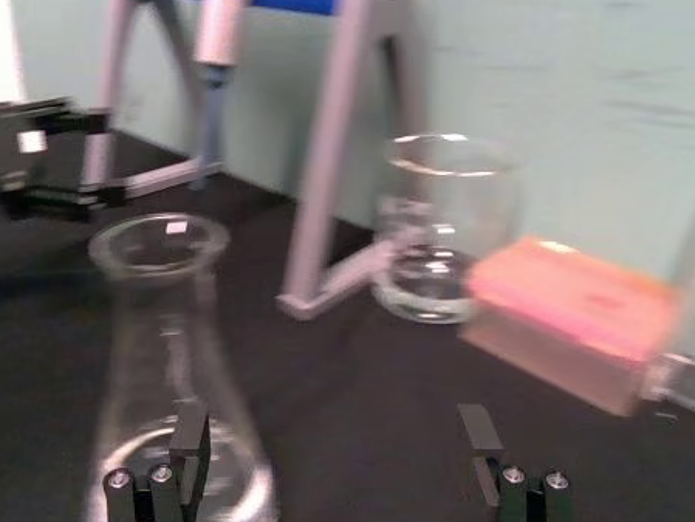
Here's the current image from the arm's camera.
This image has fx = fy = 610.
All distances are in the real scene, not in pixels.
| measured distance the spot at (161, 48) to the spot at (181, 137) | 0.109 m |
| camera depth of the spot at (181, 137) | 0.750 m |
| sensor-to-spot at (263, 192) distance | 0.650 m |
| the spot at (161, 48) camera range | 0.714 m |
